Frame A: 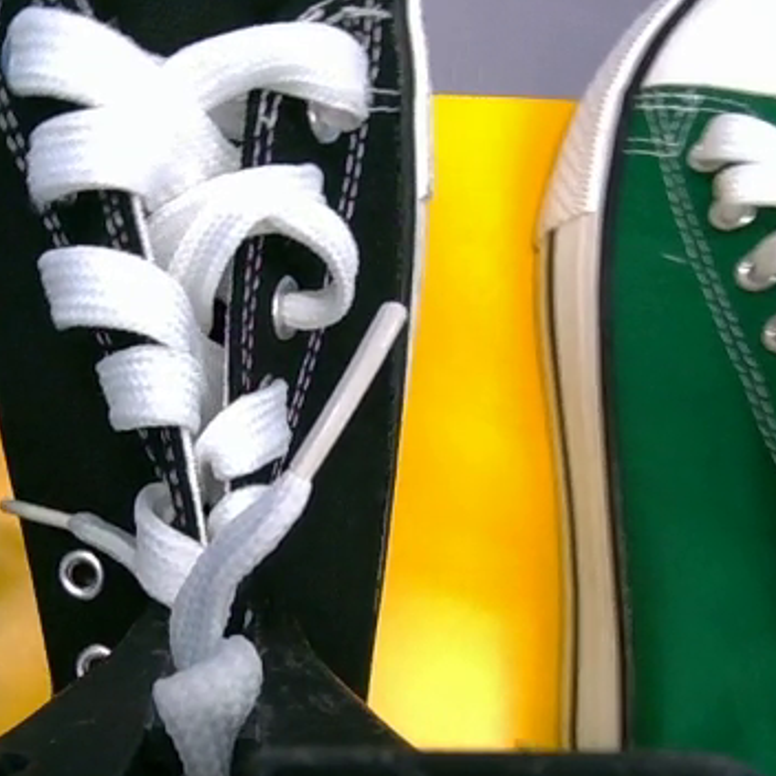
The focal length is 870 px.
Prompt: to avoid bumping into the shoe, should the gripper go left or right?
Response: Left.

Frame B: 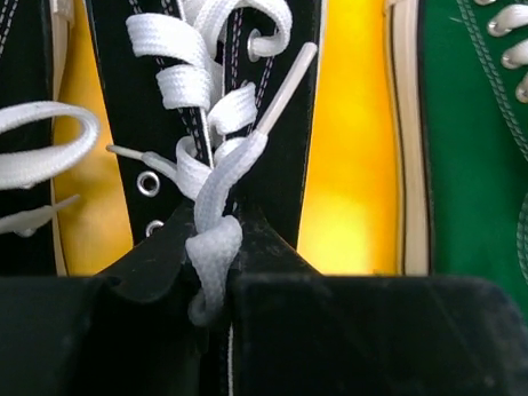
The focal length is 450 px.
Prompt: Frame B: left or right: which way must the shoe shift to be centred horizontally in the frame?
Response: Left.

